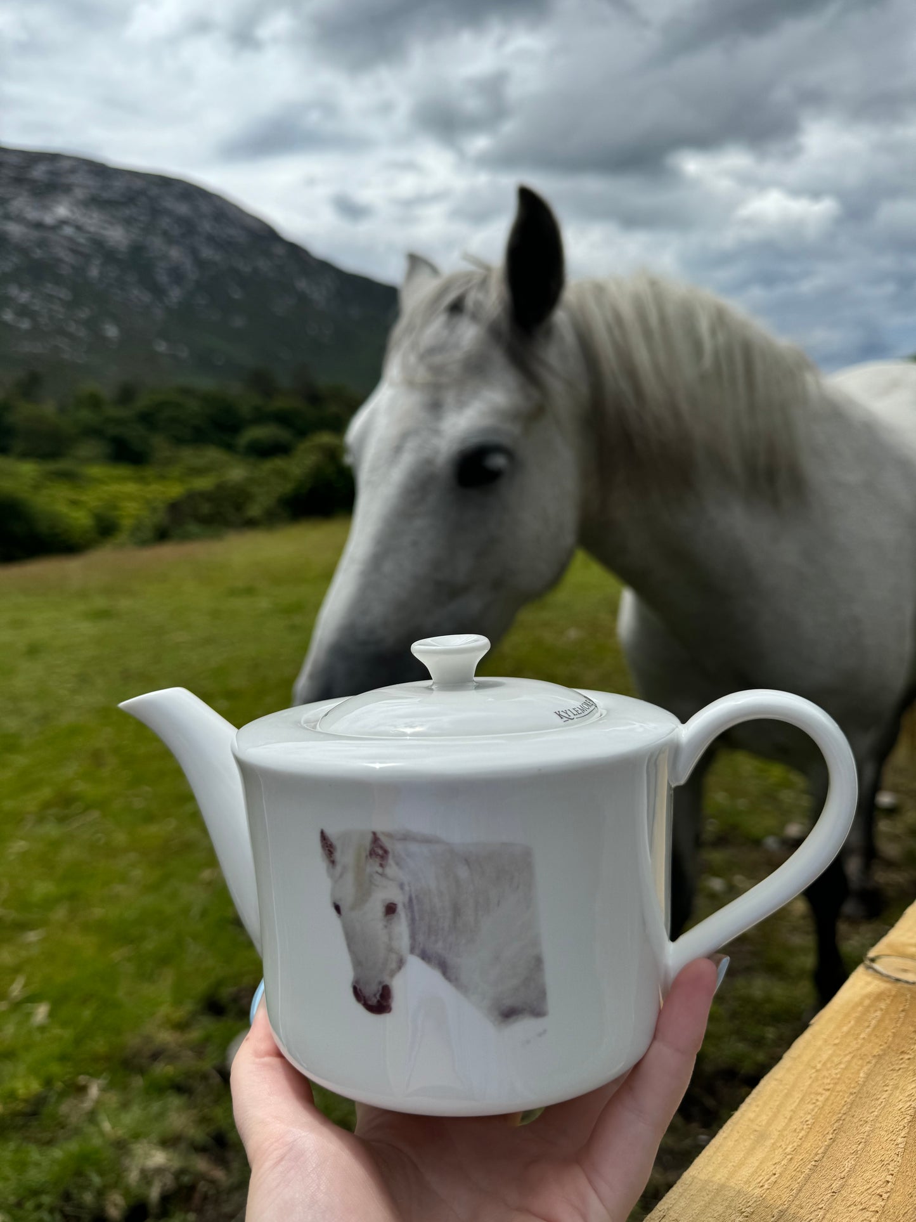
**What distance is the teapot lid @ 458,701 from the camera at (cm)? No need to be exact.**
approximately 28 centimeters

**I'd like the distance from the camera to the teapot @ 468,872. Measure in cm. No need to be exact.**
approximately 25 centimeters

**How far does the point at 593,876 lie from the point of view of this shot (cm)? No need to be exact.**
approximately 26 centimeters

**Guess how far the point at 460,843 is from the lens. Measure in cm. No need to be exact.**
approximately 25 centimeters

